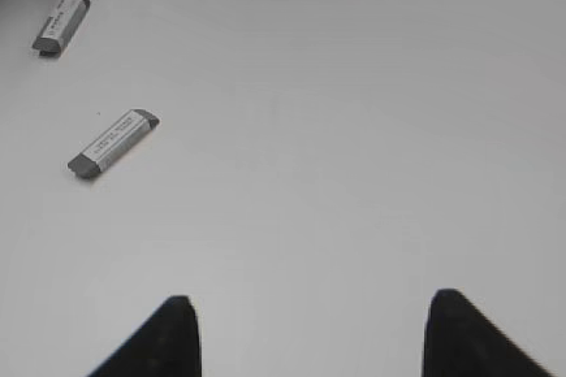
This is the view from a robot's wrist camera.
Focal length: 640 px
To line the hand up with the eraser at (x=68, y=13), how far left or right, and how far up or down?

Left by 6.8 inches and up by 0.4 inches

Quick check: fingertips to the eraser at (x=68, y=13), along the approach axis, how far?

15.3 inches

